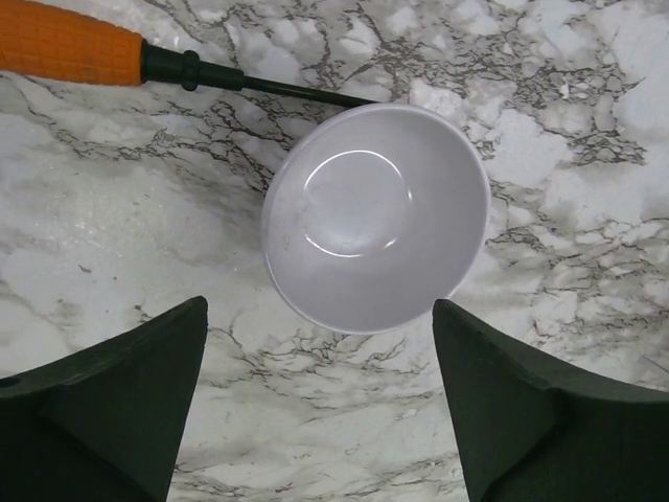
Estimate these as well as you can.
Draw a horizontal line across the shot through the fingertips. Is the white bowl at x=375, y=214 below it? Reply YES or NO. NO
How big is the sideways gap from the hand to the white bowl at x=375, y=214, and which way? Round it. Right 3 cm
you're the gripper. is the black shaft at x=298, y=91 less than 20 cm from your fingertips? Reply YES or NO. YES
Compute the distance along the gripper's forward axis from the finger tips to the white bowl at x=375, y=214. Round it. 9 cm
